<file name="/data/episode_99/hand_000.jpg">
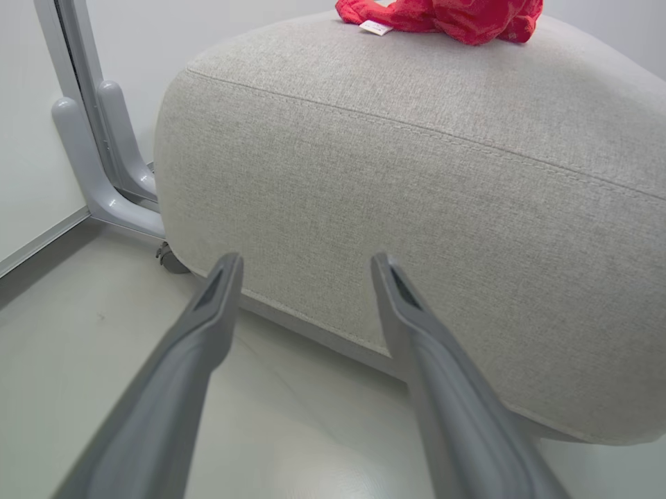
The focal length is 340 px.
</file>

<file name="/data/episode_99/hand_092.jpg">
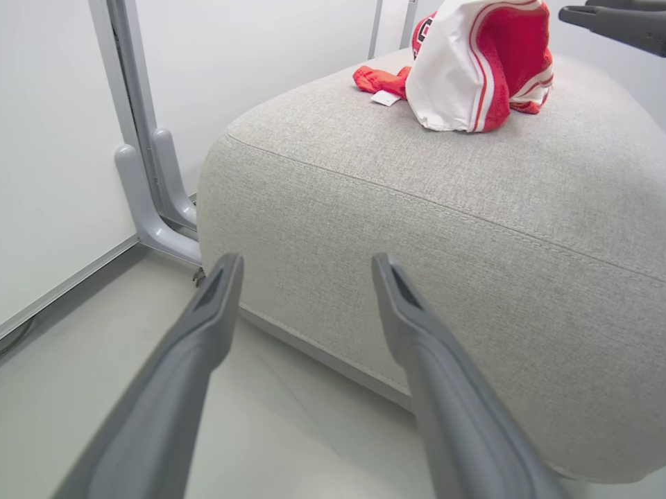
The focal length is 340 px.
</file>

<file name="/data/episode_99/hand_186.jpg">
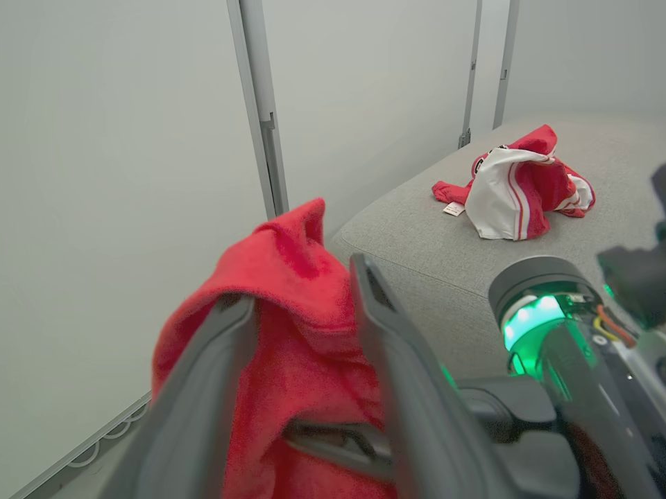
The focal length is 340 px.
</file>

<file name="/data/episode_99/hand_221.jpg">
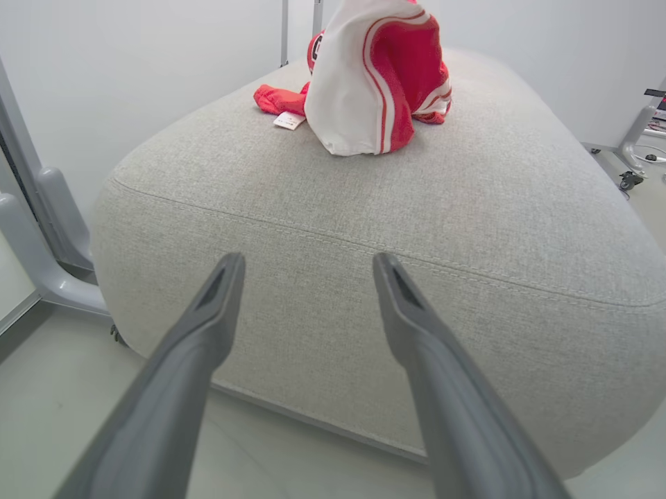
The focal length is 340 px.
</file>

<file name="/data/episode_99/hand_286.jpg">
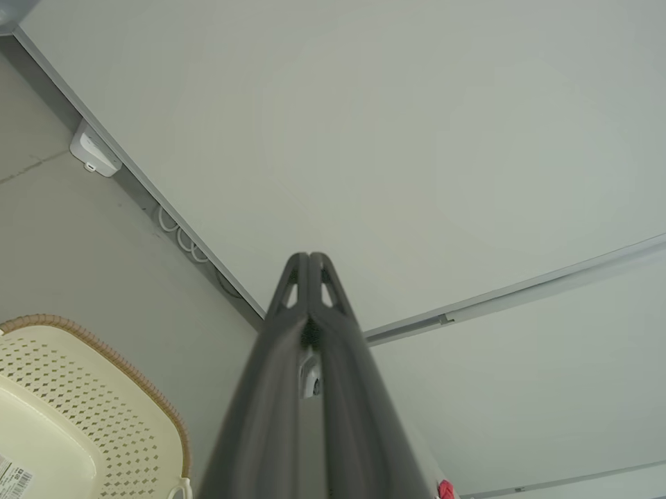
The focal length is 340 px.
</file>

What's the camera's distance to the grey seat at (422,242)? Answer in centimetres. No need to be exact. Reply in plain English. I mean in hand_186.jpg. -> The distance between the lens and the grey seat at (422,242) is 50 cm.
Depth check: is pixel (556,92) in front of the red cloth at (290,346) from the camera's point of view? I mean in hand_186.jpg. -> Nope.
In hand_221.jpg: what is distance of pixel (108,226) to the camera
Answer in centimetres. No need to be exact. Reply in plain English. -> Relative to the camera, pixel (108,226) sits at a depth of 31 cm.
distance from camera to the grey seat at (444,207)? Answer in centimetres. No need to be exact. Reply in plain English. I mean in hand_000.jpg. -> The camera is separated from the grey seat at (444,207) by 24 cm.
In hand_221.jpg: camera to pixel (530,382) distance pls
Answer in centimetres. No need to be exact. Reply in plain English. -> Seen from the camera, pixel (530,382) lies at a depth of 25 cm.
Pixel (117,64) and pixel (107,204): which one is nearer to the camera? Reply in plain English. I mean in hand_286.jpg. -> Comparing how far pixel (117,64) and pixel (107,204) are from the camera, the nearer is pixel (117,64).
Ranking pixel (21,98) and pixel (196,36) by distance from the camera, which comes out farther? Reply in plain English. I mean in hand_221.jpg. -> Between pixel (21,98) and pixel (196,36), the object deeper in the scene is pixel (196,36).
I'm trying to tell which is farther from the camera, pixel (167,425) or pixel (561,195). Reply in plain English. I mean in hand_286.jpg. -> Between pixel (167,425) and pixel (561,195), the more distant from the lens is pixel (561,195).
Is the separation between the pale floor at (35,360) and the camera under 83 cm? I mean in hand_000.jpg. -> Yep.
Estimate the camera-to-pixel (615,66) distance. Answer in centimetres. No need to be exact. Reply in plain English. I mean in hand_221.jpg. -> Pixel (615,66) lies at roughly 108 cm from the camera.
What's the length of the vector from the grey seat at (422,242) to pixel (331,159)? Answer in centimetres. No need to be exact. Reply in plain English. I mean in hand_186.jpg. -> The Euclidean distance from the grey seat at (422,242) to pixel (331,159) measures 46 cm.
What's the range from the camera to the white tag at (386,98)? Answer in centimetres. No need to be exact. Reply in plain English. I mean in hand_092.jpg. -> Relative to the camera, the white tag at (386,98) sits at a depth of 39 cm.
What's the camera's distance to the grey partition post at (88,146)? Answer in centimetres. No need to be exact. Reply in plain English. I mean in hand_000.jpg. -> The grey partition post at (88,146) has a depth from the camera of 48 cm.
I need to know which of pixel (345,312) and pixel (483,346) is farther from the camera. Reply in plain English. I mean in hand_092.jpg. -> Out of pixel (345,312) and pixel (483,346), the one further from the camera is pixel (345,312).
